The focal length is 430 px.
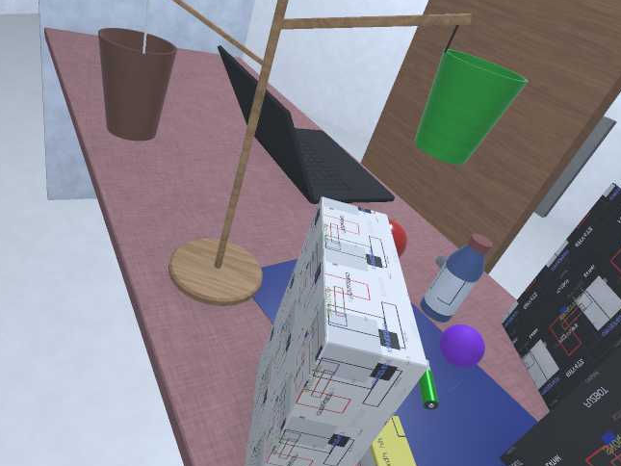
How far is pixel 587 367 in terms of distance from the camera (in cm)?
54.5

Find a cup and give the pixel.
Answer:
[464,105]

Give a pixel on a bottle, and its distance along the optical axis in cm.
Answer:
(455,279), 62.3 cm

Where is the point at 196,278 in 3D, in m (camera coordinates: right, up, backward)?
(-0.149, -0.060, -0.552)

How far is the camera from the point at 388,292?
0.289m

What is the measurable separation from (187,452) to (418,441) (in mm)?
250

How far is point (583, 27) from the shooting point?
1326mm

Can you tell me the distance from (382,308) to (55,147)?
1.505 metres

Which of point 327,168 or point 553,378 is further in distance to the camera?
point 327,168

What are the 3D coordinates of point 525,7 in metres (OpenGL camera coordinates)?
(0.703, 0.742, -1.457)

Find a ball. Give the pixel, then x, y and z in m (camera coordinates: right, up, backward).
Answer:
(462, 346), at (0.195, -0.145, -0.562)

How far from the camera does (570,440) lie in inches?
16.98

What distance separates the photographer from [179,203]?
2.304 feet

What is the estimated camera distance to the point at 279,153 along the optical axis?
86.9 centimetres

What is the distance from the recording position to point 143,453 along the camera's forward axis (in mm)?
934

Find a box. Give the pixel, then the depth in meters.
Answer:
[593,292], 0.563 meters

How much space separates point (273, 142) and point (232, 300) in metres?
0.419

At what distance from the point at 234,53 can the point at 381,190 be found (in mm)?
914

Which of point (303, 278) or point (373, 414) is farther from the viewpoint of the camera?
point (303, 278)

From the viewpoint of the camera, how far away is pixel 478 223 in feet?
5.419

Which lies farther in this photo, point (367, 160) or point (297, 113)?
point (367, 160)
